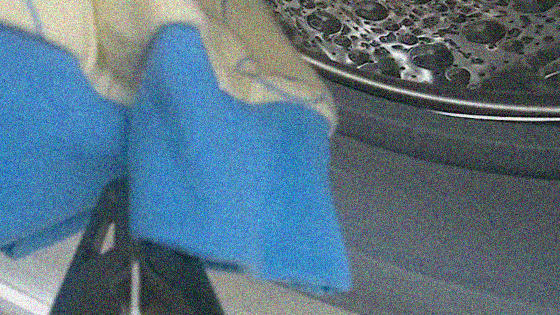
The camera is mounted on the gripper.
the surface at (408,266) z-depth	14.7 centimetres
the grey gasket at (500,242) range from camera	15.6 centimetres
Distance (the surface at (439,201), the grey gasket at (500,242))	1.8 centimetres
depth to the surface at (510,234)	15.8 centimetres
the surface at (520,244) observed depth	15.6 centimetres
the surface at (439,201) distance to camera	16.2 centimetres
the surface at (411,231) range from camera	15.3 centimetres
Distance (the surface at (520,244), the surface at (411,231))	2.8 centimetres
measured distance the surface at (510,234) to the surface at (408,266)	3.1 centimetres
